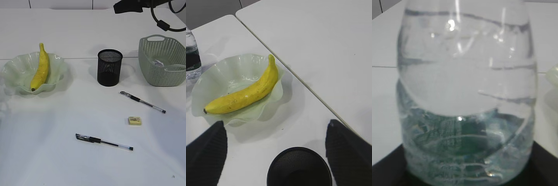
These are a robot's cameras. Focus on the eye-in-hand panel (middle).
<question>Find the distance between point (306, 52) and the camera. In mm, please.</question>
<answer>570</answer>
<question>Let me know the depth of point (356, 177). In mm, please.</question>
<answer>81</answer>
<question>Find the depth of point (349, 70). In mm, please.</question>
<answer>499</answer>
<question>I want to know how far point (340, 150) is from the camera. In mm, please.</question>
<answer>99</answer>
